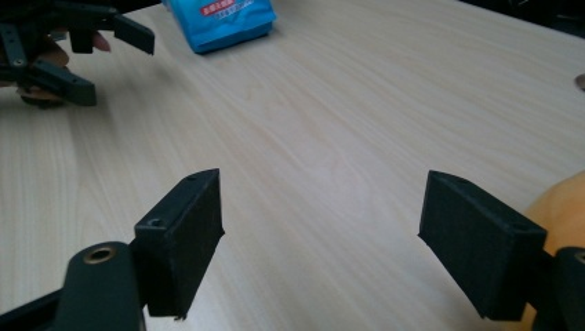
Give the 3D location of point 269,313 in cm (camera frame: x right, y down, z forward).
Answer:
(-1.3, 8.4, 17.0)

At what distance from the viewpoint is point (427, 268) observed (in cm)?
18.1

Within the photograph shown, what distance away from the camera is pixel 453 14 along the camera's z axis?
412mm

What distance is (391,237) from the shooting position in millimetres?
196

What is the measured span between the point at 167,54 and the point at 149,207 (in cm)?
24.6

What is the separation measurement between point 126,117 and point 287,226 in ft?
0.695

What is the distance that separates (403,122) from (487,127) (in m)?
0.071

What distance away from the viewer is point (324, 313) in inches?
6.61

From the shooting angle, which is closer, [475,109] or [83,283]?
[83,283]

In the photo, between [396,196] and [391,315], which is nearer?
[391,315]

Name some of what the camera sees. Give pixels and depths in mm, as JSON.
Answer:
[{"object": "toy", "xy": [562, 207], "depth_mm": 126}, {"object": "tissue pack", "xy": [225, 21], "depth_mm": 362}]

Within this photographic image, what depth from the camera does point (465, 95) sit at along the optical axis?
29.0cm

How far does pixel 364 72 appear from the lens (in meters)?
0.329

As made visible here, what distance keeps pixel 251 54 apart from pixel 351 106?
15.7 cm

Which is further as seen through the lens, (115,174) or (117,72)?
(117,72)

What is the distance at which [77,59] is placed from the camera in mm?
395

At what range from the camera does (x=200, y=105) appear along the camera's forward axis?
0.309 metres

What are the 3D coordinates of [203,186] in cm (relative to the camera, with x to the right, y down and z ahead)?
(-2.5, 0.6, 8.6)
